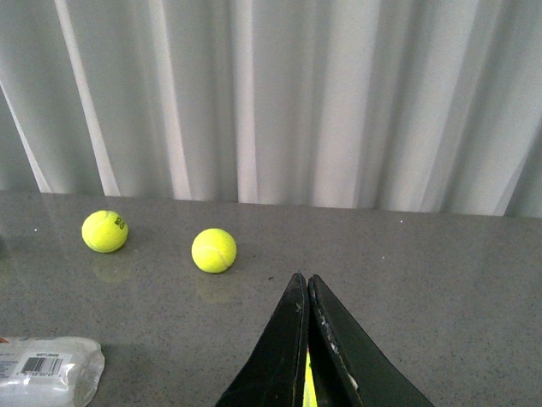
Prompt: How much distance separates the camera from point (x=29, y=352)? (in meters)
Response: about 0.319 m

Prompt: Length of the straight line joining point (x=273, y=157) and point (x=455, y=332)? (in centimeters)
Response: about 42.1 cm

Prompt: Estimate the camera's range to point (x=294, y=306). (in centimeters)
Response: about 8.2 cm

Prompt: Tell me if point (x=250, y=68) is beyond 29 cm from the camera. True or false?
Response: true

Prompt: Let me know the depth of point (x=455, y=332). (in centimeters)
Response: about 43.7 cm

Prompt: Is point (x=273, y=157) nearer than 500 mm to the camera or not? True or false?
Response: false

